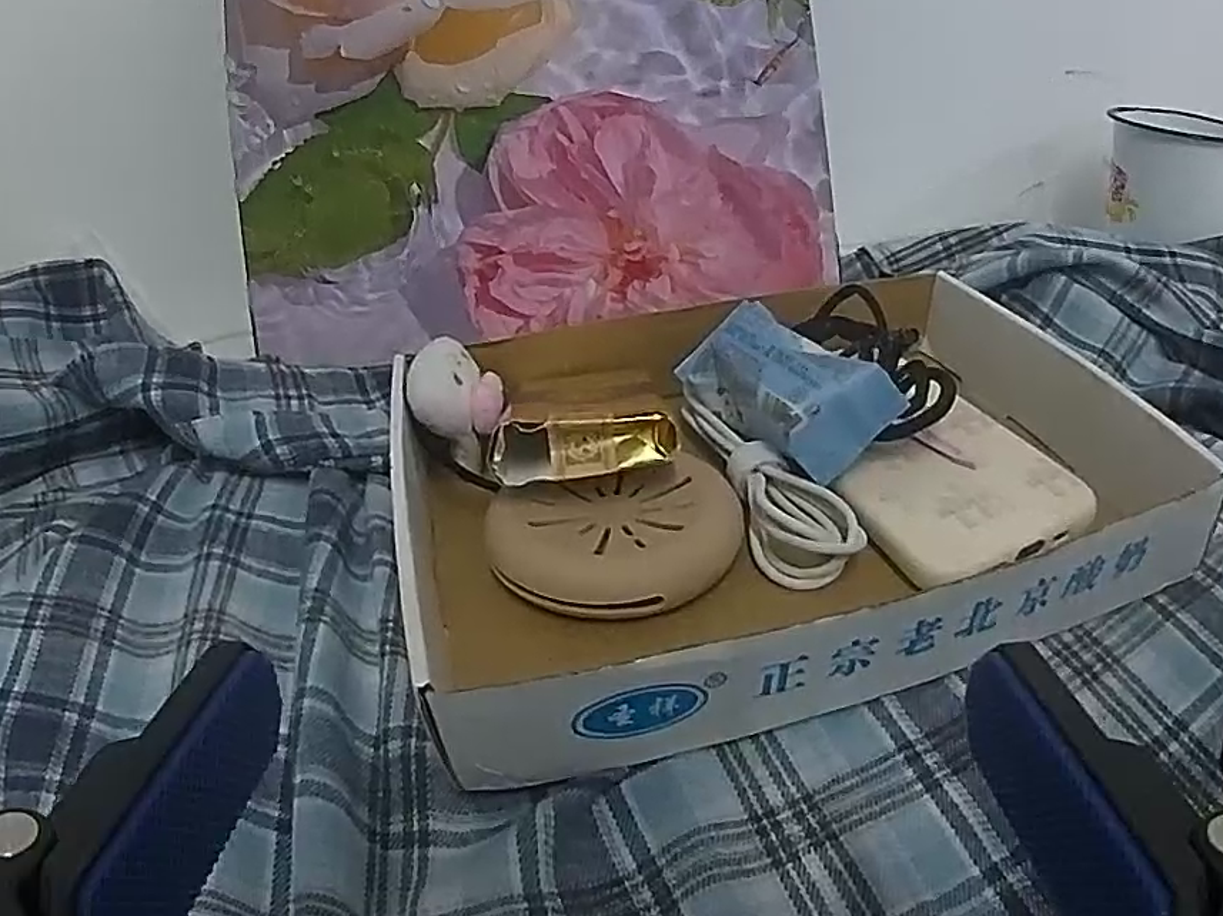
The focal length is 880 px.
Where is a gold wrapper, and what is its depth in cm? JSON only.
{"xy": [565, 445], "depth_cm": 26.8}
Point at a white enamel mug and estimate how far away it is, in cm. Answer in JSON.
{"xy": [1176, 169], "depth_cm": 43.9}
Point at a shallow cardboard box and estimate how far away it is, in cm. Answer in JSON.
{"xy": [525, 696], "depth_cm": 18.2}
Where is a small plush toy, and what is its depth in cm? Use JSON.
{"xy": [463, 400], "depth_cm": 29.9}
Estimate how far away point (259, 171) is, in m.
0.400
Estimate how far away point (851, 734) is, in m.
0.209
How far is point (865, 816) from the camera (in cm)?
18.5
